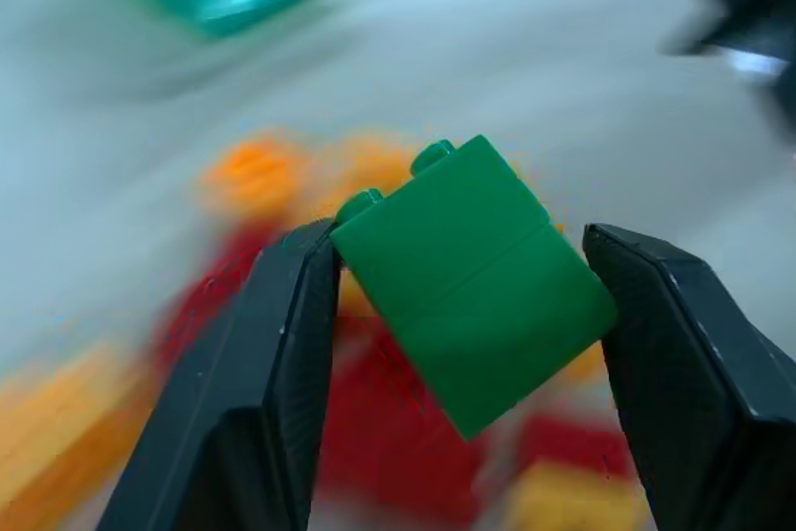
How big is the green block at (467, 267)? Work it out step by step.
Physical size ≈ 3.7 cm
Edges: (409, 182), (545, 379)
Apparent size = √((545 - 409)² + (379 - 182)²) = 239 px
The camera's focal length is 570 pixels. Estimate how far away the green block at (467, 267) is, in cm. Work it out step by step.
Depth = focal length · physical size / apparent size = 570 · 3.7 / 239 = 8.8 cm
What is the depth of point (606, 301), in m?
0.087
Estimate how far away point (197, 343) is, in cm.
6.7
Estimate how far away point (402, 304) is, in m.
0.089
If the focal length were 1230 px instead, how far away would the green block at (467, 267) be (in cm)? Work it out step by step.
Depth = focal length · physical size / apparent size = 1230 · 3.7 / 239 = 19.0 cm
